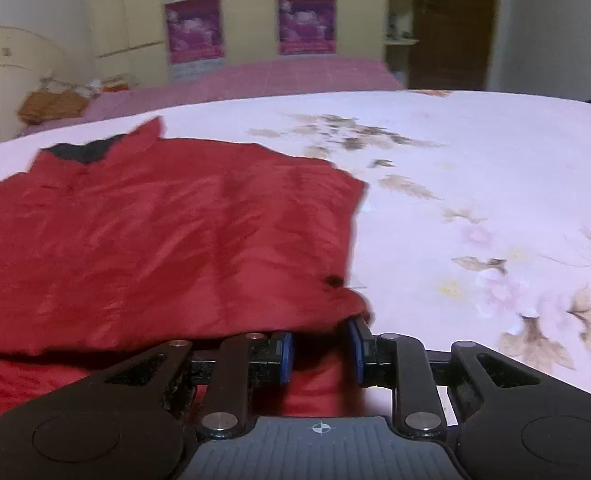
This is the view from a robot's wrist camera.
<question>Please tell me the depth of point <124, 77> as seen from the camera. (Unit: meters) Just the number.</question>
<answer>1.94</answer>
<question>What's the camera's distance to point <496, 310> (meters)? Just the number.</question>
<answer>0.18</answer>
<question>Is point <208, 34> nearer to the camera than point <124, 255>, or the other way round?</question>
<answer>point <124, 255></answer>
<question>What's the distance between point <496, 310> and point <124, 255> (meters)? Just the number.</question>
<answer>0.21</answer>
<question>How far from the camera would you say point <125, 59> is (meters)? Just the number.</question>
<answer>1.86</answer>
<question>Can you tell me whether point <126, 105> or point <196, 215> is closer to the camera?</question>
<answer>point <196, 215></answer>
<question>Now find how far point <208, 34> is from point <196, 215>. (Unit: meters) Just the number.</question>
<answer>2.13</answer>
